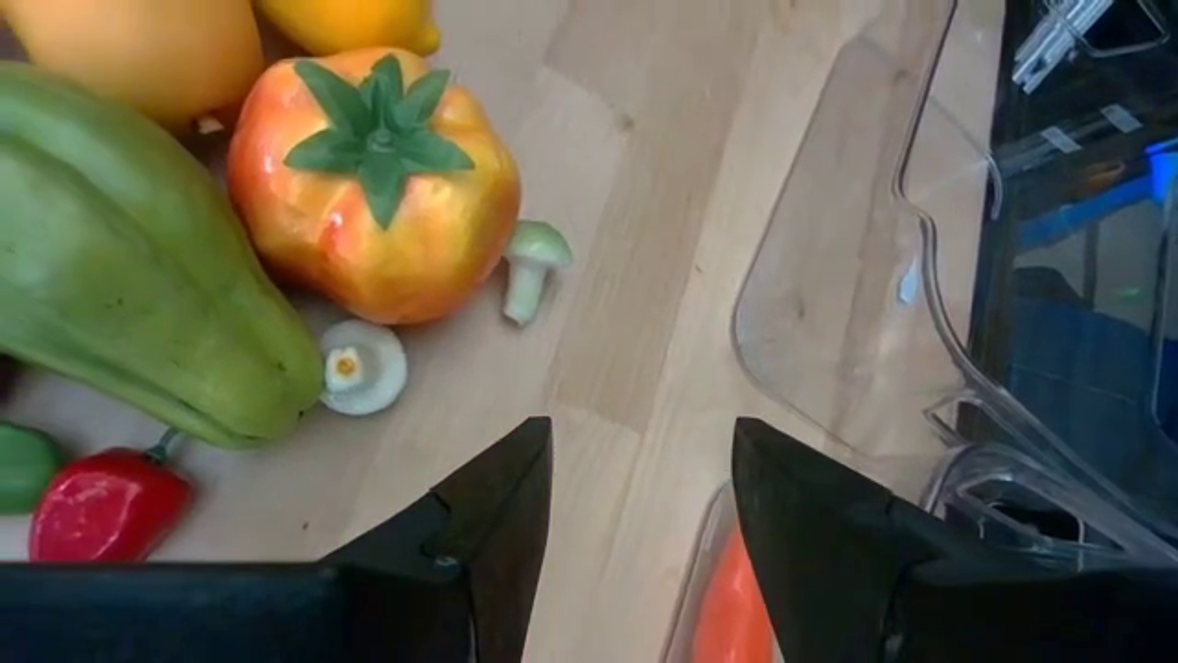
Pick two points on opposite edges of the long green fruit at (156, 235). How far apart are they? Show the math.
Real size ≈ 5.8 cm
Edge pixels: (91, 383), (192, 156)
Size in the image = √((192 - 91)² + (383 - 156)²) = 248 px
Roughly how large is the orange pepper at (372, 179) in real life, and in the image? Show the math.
Real size ≈ 6.7 cm
Edge pixels: (318, 289), (428, 68)
Size in the image = √((428 - 318)² + (289 - 68)²) = 247 px
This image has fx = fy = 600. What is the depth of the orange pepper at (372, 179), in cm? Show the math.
Depth = focal length × real size / size in the image = 600 × 6.7 / 247 = 16.3 cm
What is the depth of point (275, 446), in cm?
18.9
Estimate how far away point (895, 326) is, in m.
0.322
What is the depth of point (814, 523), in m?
0.074
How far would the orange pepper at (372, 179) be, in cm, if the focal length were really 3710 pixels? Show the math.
Depth = focal length × real size / size in the image = 3710 × 6.7 / 247 = 100.6 cm
